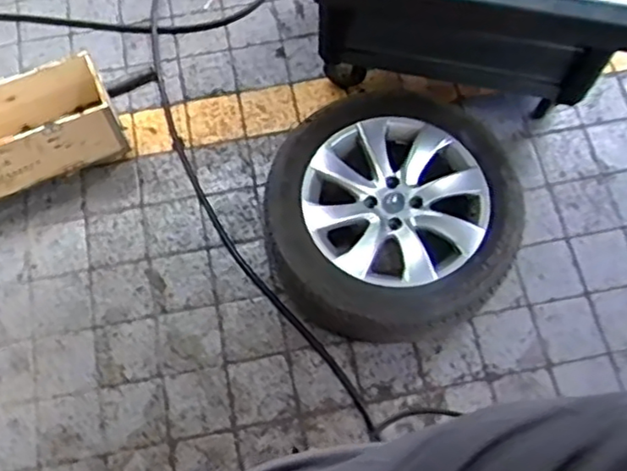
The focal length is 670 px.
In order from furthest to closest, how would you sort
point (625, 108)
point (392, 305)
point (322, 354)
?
point (625, 108)
point (322, 354)
point (392, 305)

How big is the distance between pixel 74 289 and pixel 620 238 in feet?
4.652

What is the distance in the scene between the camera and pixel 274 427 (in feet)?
5.086

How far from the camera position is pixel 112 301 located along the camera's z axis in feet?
5.473

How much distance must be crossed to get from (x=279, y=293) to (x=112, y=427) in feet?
1.662

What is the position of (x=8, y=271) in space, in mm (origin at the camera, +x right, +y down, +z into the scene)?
(-790, 93, 1708)

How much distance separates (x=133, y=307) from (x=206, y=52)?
79.8 cm

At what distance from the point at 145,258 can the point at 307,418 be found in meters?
0.578

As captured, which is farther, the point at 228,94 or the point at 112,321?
the point at 228,94

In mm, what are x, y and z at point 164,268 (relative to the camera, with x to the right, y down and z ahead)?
(-383, 86, 1706)

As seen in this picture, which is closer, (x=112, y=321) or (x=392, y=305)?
(x=392, y=305)

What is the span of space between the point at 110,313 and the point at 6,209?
42.7cm

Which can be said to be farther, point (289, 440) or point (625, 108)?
point (625, 108)

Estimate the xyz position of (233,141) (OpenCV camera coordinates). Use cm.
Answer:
(-22.1, -26.1, 184.3)

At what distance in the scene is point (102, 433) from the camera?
154.9 centimetres

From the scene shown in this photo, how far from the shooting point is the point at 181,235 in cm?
174.6

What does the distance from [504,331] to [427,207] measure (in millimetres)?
367

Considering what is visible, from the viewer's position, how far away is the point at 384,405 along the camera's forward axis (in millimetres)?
1557

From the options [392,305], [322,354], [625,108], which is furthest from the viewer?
[625,108]

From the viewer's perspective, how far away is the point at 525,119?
176.9 cm

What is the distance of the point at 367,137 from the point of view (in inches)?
64.15

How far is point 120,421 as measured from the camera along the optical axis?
1.564 meters

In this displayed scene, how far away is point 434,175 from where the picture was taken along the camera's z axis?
1587mm
